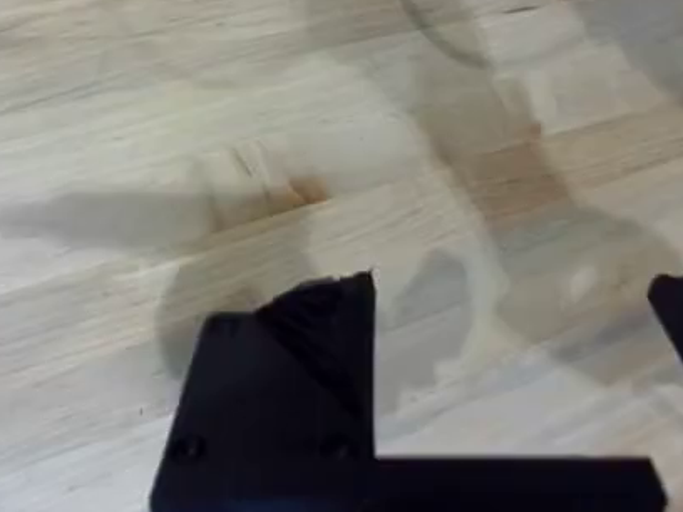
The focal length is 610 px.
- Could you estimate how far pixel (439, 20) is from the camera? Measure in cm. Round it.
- ~40cm.
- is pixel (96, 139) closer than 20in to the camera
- Yes.
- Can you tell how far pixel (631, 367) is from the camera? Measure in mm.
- ~442mm.
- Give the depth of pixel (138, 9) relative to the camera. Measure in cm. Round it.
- ~35cm.
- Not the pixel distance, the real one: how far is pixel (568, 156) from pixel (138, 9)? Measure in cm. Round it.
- ~30cm.
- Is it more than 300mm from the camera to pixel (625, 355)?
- Yes.
